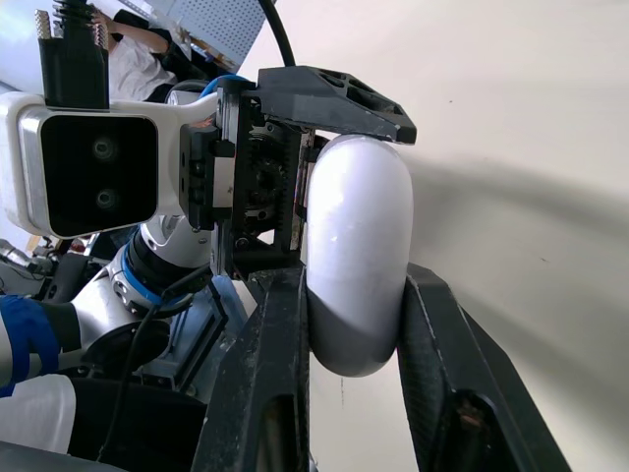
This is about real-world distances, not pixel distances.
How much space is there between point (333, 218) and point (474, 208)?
0.17 metres

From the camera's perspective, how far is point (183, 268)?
0.29 metres

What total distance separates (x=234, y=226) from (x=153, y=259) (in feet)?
0.52

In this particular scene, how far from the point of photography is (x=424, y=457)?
6.8 cm

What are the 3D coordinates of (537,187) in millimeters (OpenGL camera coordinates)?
(112, 25, -194)

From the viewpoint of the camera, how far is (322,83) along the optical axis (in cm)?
10.7

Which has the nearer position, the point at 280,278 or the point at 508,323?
the point at 280,278

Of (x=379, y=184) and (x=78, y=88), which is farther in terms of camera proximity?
(x=78, y=88)

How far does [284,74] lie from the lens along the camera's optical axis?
0.415 feet

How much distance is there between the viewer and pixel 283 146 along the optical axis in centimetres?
15.2

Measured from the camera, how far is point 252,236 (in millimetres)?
157

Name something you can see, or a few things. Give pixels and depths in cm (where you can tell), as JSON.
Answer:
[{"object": "person", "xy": [138, 49]}, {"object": "case", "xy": [358, 256], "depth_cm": 7.3}]

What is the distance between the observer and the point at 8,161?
0.384 ft

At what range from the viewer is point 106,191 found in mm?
133

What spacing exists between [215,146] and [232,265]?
0.05 metres

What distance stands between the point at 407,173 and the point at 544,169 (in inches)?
5.93

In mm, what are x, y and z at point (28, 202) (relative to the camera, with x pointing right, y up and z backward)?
(-92, 11, -121)

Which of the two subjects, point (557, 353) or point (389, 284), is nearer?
point (389, 284)
